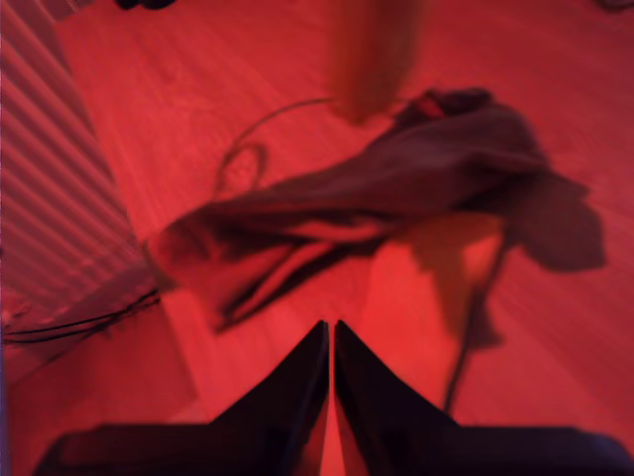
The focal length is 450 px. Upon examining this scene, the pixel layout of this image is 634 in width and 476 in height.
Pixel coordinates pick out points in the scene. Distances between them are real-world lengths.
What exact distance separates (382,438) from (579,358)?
19.4 cm

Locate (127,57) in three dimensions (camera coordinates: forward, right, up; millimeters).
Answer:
(569, -248, 231)

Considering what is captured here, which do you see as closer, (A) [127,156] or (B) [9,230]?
(A) [127,156]

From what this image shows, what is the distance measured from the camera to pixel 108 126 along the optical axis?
488 mm

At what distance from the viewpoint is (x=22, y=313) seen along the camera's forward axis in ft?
3.881

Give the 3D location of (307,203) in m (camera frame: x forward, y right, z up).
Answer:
(0.270, -0.010, 0.022)

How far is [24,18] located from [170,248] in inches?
28.87

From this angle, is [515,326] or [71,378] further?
[71,378]

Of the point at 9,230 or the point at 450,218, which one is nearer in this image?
the point at 450,218

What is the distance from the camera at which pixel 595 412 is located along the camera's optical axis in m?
0.207

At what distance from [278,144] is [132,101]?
0.221 m

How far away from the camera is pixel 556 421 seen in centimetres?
21.0

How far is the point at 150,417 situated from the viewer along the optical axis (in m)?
1.146

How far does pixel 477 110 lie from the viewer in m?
0.304

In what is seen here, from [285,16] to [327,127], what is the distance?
20.7cm

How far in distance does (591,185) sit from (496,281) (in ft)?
0.285

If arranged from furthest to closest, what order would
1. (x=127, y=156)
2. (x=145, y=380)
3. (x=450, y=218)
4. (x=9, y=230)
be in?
(x=145, y=380)
(x=9, y=230)
(x=127, y=156)
(x=450, y=218)

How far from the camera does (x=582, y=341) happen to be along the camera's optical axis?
22.6 cm

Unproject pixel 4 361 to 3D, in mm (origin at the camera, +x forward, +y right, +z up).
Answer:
(1261, -898, -340)

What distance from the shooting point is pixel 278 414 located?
81 millimetres

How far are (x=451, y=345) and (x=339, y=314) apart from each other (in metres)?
0.074

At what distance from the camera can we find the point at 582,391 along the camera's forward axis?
8.40 inches

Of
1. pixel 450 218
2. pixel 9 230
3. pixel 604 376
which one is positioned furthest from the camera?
pixel 9 230
